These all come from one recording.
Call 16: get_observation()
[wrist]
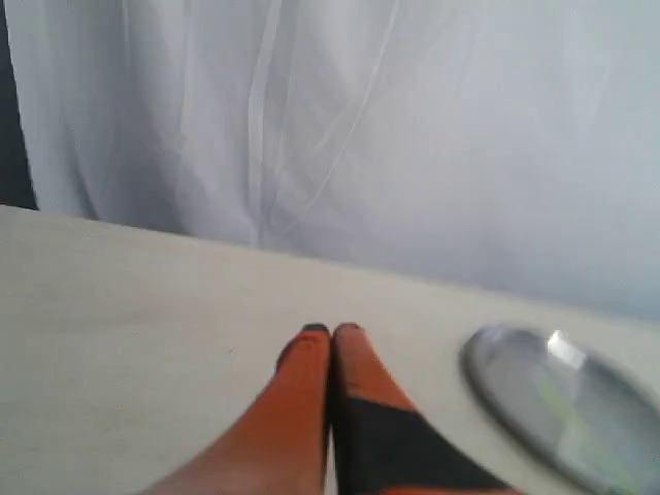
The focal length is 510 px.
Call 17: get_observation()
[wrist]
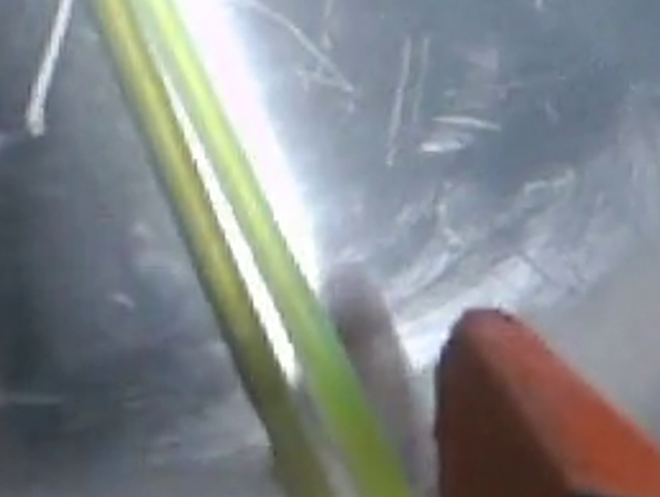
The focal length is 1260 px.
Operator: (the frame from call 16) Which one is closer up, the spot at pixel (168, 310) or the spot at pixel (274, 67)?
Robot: The spot at pixel (168, 310).
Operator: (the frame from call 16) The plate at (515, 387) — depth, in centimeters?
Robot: 55.2cm.
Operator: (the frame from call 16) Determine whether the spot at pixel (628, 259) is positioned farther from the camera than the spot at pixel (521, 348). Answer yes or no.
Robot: Yes.
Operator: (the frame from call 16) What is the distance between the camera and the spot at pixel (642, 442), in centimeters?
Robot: 51.9cm.
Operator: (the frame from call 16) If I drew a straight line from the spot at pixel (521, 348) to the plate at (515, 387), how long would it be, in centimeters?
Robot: 9.9cm.
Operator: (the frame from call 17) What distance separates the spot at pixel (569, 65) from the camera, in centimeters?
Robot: 14.8cm.
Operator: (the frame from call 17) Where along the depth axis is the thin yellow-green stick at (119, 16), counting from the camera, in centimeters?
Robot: 13.0cm.
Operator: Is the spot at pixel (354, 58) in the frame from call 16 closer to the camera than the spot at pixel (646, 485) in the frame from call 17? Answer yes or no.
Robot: No.
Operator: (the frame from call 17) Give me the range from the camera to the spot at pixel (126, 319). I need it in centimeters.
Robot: 13.3cm.
